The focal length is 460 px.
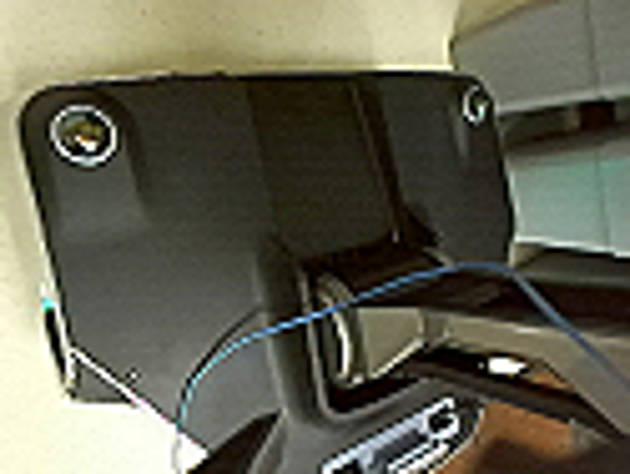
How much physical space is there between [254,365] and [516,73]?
0.793m

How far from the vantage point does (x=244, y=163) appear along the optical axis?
1.704 ft

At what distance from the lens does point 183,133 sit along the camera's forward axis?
0.497 meters

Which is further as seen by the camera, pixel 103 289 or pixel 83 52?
pixel 83 52

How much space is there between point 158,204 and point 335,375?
0.258 m

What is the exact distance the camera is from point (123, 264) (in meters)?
0.467

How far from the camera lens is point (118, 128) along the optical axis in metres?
0.470

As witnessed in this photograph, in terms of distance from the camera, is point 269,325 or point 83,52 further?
point 83,52

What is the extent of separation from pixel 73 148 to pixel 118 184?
0.161ft

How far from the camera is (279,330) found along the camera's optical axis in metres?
0.508

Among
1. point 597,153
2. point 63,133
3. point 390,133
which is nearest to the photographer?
point 63,133

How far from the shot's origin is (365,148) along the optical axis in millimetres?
648

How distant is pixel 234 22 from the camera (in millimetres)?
804

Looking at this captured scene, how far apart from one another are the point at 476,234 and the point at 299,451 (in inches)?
15.73

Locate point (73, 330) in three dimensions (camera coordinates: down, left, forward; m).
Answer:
(0.087, 0.224, 0.446)

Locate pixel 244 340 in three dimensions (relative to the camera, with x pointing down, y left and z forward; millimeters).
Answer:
(111, 74, 498)

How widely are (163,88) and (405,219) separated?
34.0cm

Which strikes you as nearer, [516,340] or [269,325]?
[516,340]

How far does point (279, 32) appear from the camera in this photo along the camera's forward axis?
84.4 cm

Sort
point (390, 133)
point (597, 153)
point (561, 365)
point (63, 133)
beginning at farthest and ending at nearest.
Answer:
point (597, 153) → point (390, 133) → point (63, 133) → point (561, 365)

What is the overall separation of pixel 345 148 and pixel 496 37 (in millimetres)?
538

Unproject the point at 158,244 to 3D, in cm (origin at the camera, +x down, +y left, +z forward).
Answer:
(0.8, 15.8, 48.1)

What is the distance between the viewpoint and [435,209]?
2.150 ft
